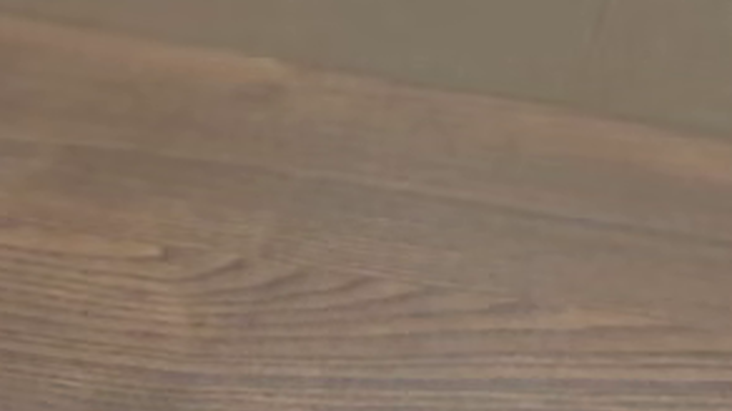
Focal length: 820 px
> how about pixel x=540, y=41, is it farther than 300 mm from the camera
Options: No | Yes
Yes
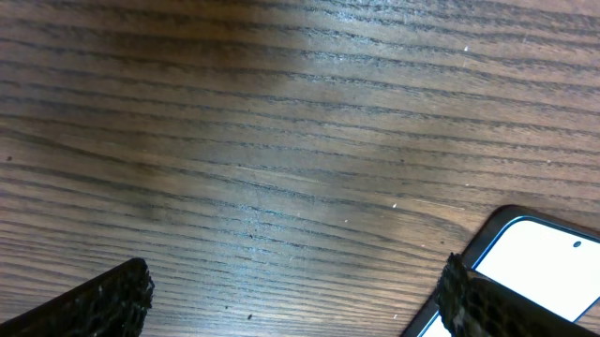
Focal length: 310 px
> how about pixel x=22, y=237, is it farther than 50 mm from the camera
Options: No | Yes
Yes
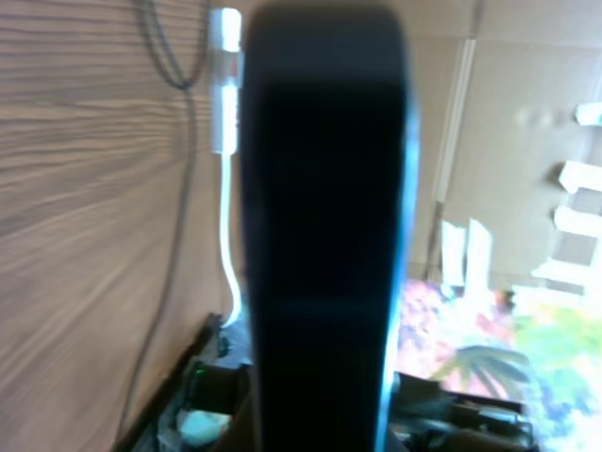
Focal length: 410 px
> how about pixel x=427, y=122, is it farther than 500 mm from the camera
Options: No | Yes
Yes
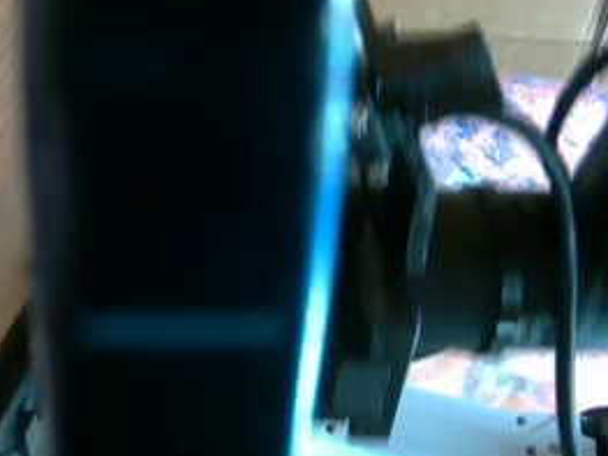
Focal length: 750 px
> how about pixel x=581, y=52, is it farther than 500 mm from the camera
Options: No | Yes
Yes
